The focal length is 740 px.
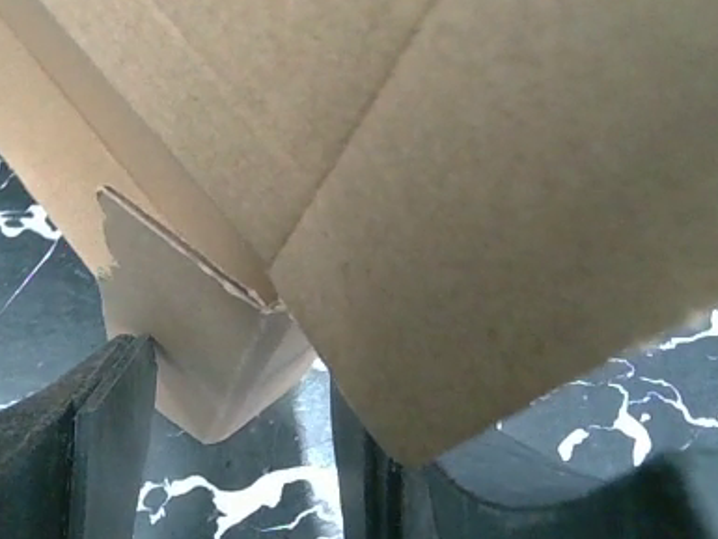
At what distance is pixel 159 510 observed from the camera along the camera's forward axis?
20.2 cm

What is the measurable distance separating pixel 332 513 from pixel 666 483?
0.183 metres

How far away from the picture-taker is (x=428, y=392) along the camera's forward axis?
2.96 inches

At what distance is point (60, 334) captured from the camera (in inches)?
8.29

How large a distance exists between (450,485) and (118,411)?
0.226 ft

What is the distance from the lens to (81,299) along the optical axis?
215 millimetres

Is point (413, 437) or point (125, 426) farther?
point (125, 426)

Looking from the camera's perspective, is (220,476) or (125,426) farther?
(220,476)

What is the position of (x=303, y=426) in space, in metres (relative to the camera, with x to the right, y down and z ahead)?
(-0.017, 0.046, 0.217)

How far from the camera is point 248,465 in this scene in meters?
0.210

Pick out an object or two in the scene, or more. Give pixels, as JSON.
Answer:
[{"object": "large panel", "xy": [426, 36]}]

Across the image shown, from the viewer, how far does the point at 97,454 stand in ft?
0.340

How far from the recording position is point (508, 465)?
0.264 feet

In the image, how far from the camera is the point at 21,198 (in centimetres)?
22.1

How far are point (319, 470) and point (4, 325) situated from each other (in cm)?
10.3

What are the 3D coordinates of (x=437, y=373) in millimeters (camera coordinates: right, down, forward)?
(7, 10, 73)
